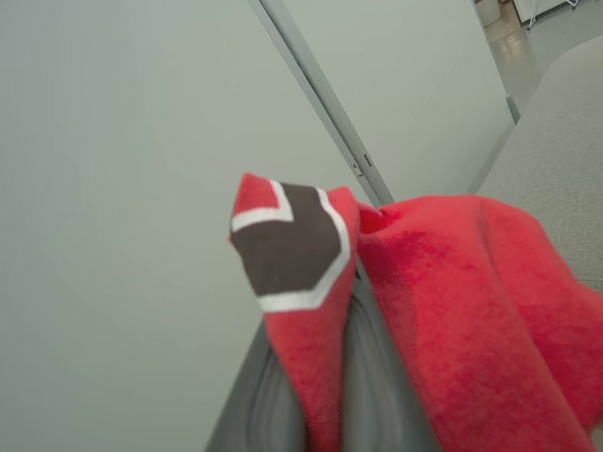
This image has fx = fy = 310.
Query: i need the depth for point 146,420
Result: About 18.9 inches.
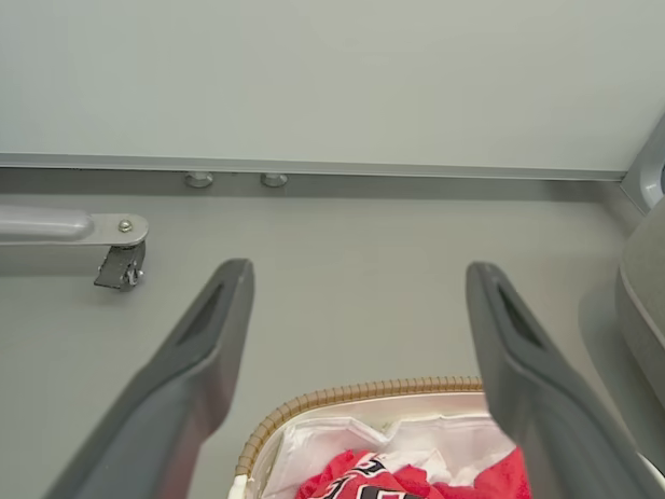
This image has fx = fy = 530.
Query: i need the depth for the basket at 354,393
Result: About 15.8 inches.
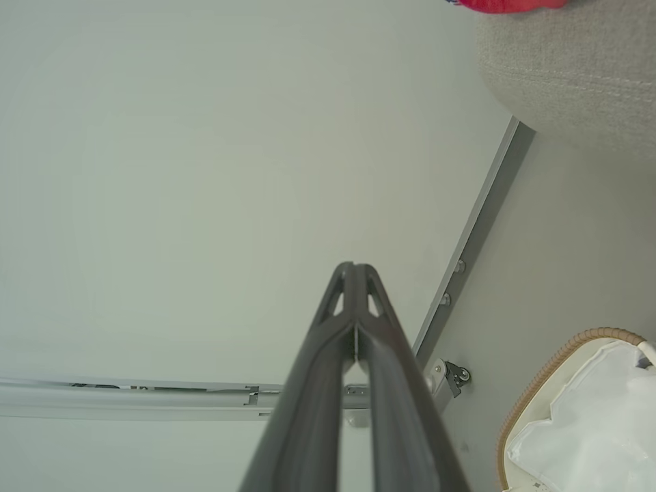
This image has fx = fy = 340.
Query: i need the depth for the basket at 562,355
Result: About 15.0 inches.
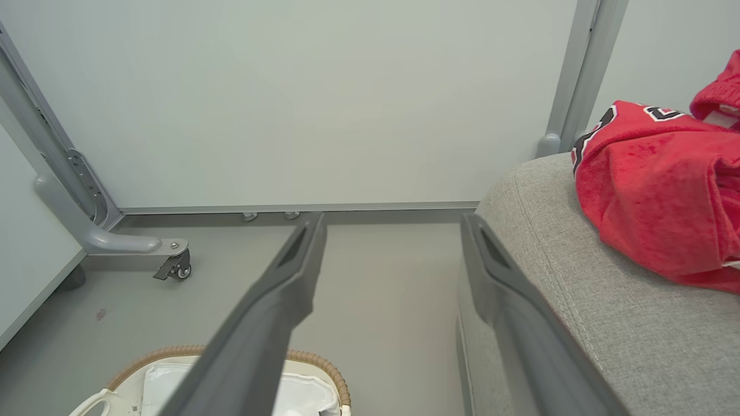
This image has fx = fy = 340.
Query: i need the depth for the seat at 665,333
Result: About 7.8 inches.
